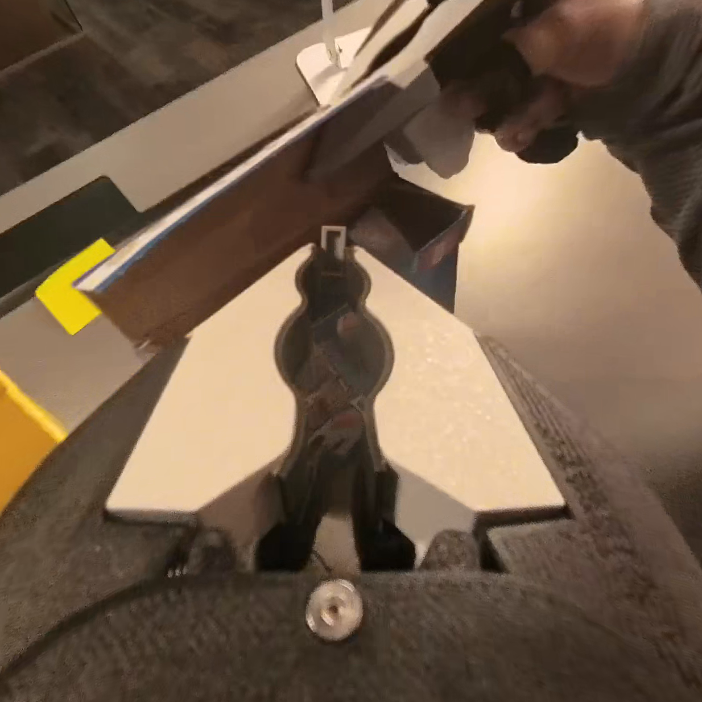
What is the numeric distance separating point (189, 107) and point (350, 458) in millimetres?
479

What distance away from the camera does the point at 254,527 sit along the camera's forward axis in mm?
72

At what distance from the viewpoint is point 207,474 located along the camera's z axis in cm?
7.1

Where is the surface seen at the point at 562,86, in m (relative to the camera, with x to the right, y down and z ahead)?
(0.100, -0.127, 0.207)

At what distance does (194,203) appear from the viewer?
0.158 m

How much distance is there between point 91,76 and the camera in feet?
6.250

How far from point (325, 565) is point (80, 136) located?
2.005m

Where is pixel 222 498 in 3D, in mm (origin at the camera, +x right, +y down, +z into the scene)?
(-19, 20, 68)

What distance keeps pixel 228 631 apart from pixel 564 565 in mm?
41

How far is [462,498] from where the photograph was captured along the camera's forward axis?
0.069m

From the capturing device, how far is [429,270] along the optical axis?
20.7 cm

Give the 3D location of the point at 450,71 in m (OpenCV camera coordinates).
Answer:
(0.038, -0.109, 0.166)

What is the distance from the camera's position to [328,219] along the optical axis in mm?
202

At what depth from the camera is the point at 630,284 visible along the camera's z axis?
34.7 cm

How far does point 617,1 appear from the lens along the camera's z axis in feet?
0.586
